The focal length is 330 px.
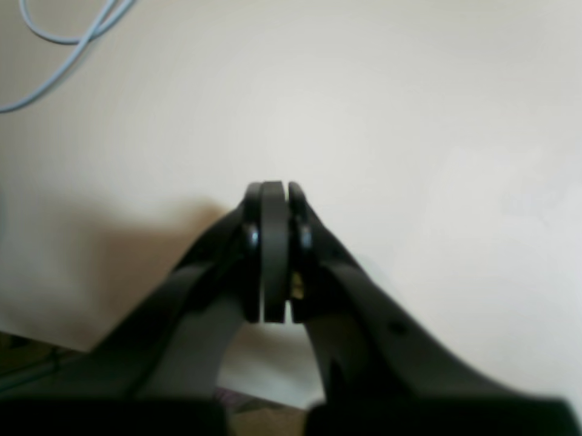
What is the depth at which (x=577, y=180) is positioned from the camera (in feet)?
0.455

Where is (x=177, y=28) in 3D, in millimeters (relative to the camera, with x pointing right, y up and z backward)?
(-77, 129, -219)

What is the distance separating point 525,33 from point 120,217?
0.249 metres

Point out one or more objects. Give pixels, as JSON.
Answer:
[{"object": "cable", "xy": [59, 75]}]

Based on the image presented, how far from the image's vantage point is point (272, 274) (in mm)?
95

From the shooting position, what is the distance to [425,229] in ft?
0.515

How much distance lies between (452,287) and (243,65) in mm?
168

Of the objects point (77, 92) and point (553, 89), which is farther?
point (77, 92)

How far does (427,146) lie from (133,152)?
18.8 cm

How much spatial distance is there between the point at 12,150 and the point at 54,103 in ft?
0.171

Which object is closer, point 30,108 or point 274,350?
point 274,350

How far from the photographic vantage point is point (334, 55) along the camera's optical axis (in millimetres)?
181

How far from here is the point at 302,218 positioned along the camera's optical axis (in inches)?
3.82

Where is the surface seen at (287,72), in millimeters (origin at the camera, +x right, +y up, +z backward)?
(-3, 83, -190)

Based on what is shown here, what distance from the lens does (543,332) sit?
0.138 m

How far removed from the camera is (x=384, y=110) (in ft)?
0.556

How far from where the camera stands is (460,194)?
154 mm
